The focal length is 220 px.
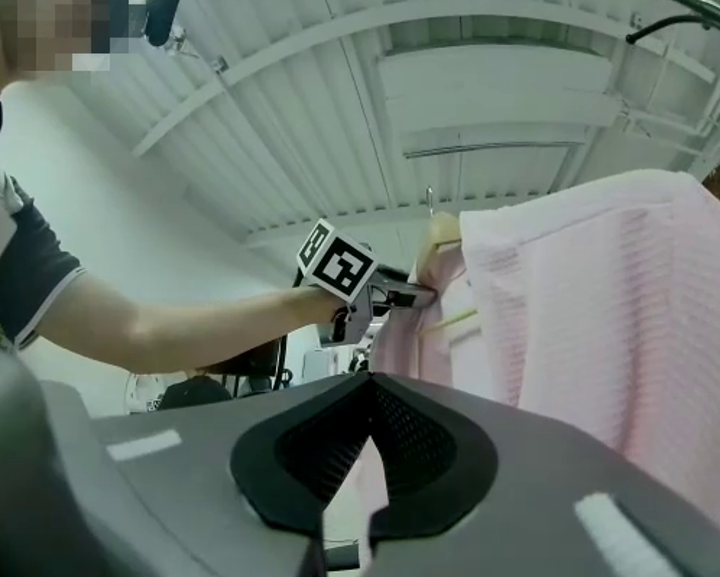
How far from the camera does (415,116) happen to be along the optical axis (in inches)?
42.88

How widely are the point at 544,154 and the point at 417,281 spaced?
229.8cm

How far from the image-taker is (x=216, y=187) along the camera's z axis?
2.166 m

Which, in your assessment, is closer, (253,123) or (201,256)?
(253,123)

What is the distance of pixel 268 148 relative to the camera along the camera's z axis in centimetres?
168.6

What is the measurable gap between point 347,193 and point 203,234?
1947 millimetres

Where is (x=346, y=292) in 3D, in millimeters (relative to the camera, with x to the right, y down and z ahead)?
(-16, 5, 251)

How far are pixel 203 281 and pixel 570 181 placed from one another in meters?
4.489

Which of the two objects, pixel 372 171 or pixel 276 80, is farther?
pixel 372 171

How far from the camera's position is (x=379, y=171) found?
1914 mm

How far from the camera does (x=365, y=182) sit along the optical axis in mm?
2069

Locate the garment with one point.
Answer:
(638,343)

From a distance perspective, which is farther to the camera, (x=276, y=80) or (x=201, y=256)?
(x=201, y=256)

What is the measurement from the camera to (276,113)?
138.3 cm

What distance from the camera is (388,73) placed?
860 millimetres

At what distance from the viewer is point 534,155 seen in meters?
1.444

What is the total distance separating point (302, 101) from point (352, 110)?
384 mm

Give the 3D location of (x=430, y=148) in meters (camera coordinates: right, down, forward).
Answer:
(0.492, -0.998, 1.325)
